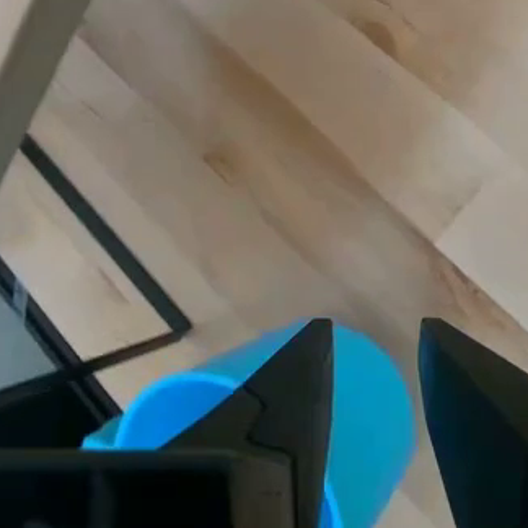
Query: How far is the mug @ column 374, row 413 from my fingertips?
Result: 0.091 metres.
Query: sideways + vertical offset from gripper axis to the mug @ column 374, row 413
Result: Right: 0.004 metres, down: 0.067 metres.
